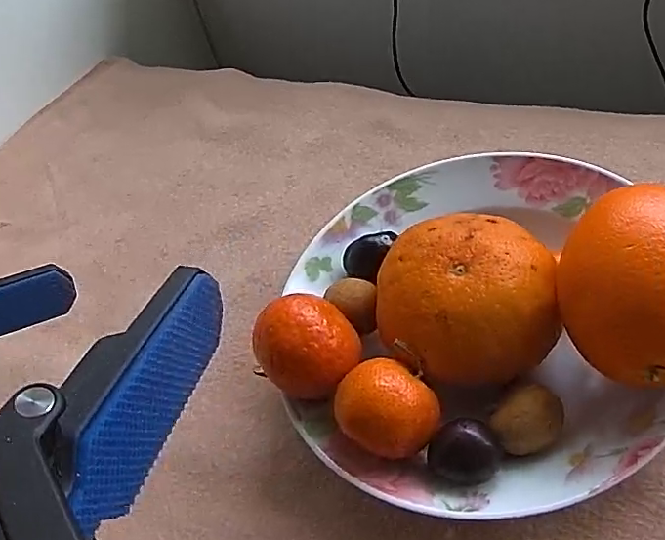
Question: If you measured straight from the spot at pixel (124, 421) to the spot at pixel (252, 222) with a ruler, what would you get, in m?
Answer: Around 0.266 m.

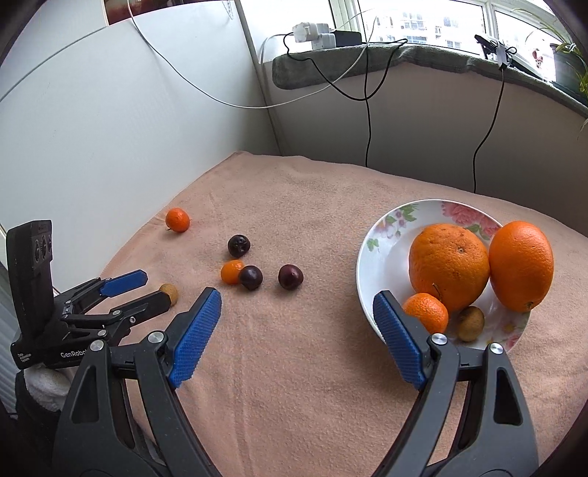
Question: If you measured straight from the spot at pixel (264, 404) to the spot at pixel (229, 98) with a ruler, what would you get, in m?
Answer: Around 0.531 m.

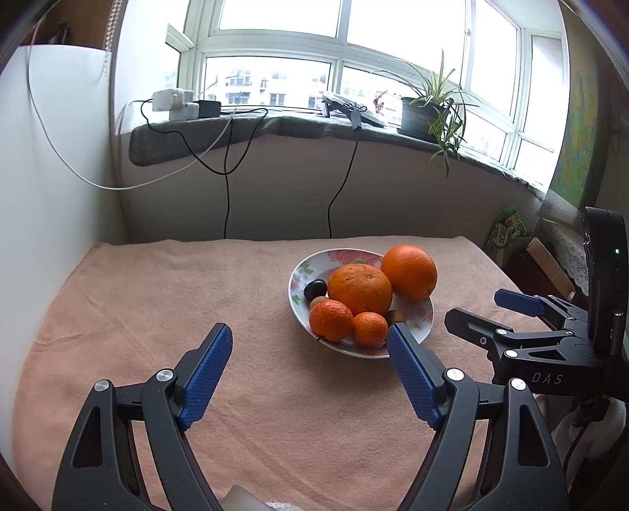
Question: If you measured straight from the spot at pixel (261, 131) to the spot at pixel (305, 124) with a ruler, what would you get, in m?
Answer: Around 0.090 m.

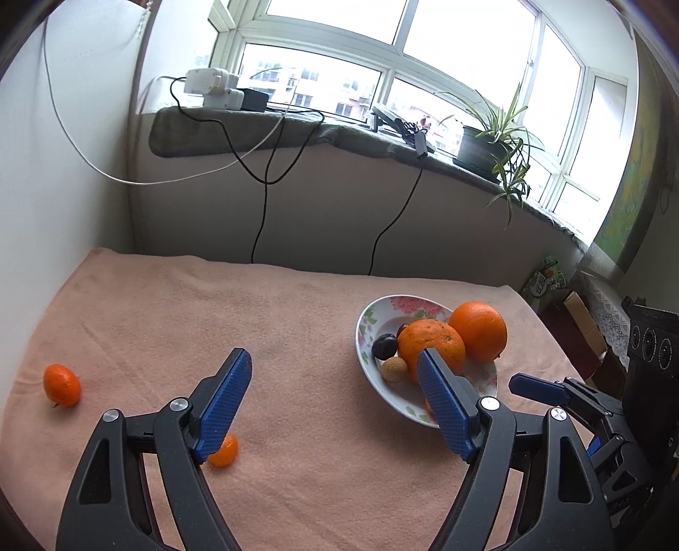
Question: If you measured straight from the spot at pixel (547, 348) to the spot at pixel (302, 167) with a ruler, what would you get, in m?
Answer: Around 0.559 m.

